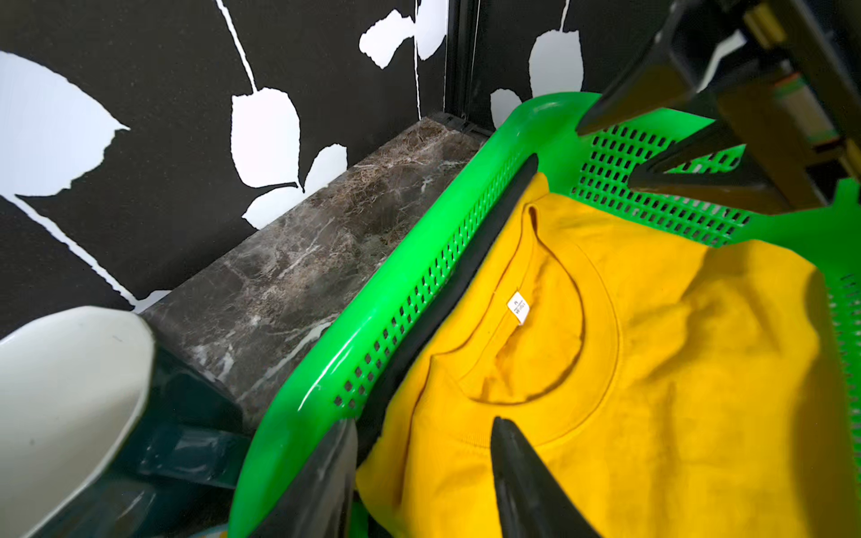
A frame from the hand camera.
Q: Based on the wrist camera image, which vertical direction must the end effector shift to point directly at the black t-shirt near (497, 219)? Tell me briefly. Answer: Up.
gripper to the black t-shirt near (497, 219): go left or go right? Answer in a sentence. Answer: Pretty sure it's right.
